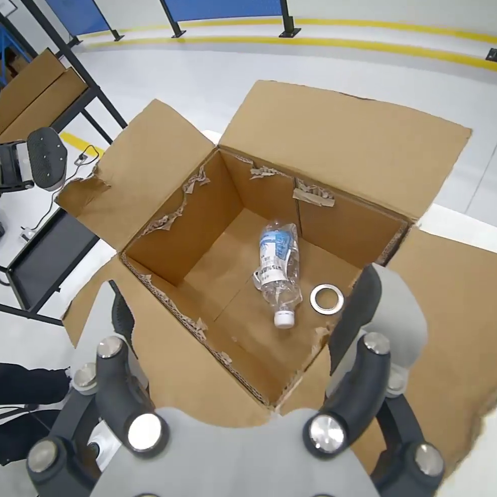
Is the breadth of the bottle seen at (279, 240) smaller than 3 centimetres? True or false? false
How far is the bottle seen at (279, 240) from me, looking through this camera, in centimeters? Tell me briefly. 39.5 centimetres.
